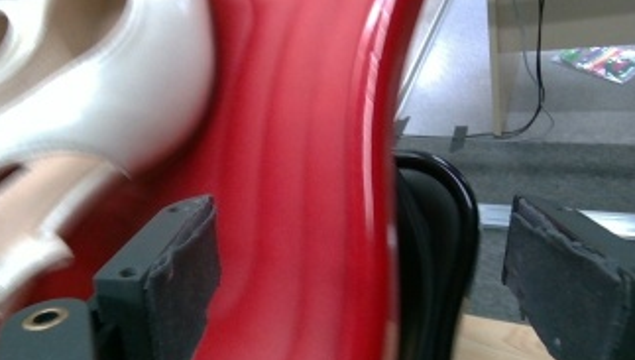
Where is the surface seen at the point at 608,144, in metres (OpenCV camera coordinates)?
(0.967, -0.117, 1.394)

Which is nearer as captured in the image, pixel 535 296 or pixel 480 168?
pixel 535 296

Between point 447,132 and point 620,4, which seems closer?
point 620,4

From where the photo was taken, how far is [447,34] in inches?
86.61

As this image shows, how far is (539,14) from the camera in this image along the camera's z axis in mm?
1235

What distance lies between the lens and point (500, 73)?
1453 mm

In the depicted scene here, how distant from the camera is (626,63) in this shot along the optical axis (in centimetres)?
163.5

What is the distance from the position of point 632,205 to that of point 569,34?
0.535 metres

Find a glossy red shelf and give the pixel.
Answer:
(315,189)

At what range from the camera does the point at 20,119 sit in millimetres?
133

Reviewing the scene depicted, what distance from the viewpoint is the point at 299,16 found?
0.181 m

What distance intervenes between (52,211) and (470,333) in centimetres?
41.7

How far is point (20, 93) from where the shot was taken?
0.182 meters

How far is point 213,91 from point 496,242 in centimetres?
119.2

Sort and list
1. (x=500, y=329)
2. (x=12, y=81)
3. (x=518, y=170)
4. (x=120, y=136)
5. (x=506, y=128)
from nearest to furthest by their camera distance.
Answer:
(x=120, y=136) → (x=12, y=81) → (x=500, y=329) → (x=518, y=170) → (x=506, y=128)

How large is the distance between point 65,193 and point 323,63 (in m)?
0.102

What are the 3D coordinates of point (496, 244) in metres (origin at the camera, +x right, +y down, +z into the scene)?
(0.514, 0.187, 1.206)

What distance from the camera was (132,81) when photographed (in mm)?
148
